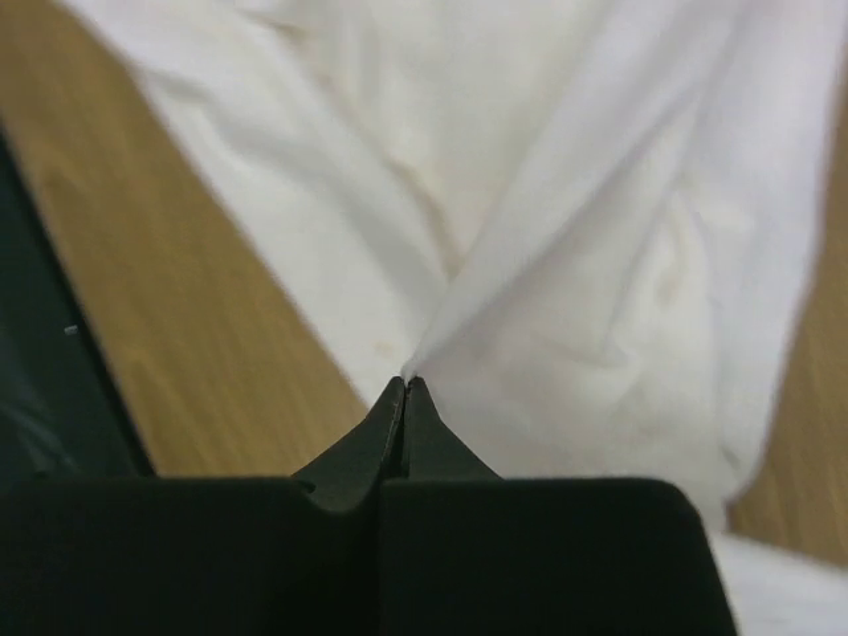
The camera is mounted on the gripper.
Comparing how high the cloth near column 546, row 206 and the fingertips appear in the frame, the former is higher.
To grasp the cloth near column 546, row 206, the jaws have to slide right.
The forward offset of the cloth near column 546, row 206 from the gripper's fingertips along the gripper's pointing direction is 93 millimetres.
